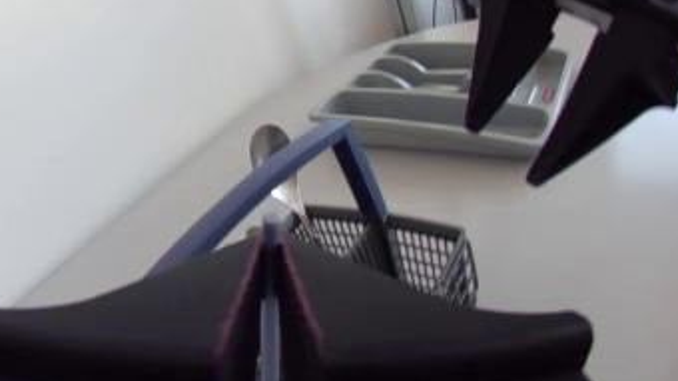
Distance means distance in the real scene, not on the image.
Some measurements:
For the log: distance between pixel [334, 46] and pixel [36, 156]? Roughly is fine.
84 cm
the depth at pixel [511, 190]? Roughly is fine.
49 cm
Between pixel [345, 186] and pixel [334, 46], which is at greater depth?
pixel [334, 46]
How much distance lies between pixel [511, 190] and pixel [190, 156], point to point? Roughly is fine.
59 cm
Is the separation between pixel [521, 44] and the camera under 50 cm?
yes
Is it pixel [513, 292] or pixel [36, 156] that's closer to the camera?
pixel [513, 292]
From the camera, how far is pixel [190, 156]? Roughly is fine.
82 cm
